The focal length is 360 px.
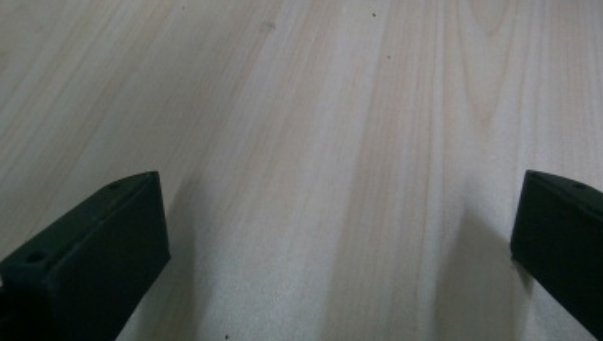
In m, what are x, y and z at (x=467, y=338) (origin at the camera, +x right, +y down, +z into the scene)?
(0.041, 0.041, 0.089)

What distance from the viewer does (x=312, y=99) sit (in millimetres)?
119

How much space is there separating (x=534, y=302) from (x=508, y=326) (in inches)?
0.40

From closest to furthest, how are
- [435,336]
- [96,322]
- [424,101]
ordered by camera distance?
[96,322]
[435,336]
[424,101]

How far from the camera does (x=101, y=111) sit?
0.116 m

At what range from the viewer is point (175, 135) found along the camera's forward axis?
113mm

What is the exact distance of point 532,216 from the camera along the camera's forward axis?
0.251ft

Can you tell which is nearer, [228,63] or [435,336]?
[435,336]

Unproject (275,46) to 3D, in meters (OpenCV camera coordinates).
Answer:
(-0.009, -0.045, 0.128)

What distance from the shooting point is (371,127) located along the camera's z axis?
114mm

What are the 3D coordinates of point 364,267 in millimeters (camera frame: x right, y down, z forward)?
(17, 26, 96)

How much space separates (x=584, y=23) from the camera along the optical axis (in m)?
0.134

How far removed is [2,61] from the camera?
4.92 inches

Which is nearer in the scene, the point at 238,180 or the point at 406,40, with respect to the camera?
the point at 238,180

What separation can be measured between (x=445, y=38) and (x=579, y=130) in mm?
54

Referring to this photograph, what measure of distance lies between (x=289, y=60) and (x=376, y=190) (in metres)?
0.056

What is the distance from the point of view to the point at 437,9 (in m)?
0.137

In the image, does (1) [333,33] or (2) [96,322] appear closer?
(2) [96,322]

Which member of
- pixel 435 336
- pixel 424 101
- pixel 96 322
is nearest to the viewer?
pixel 96 322

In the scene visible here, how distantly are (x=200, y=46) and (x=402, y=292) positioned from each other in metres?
0.105

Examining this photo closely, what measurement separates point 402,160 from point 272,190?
0.133ft

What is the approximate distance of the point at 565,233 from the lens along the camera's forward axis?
0.067 m

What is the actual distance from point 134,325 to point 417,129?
0.097m
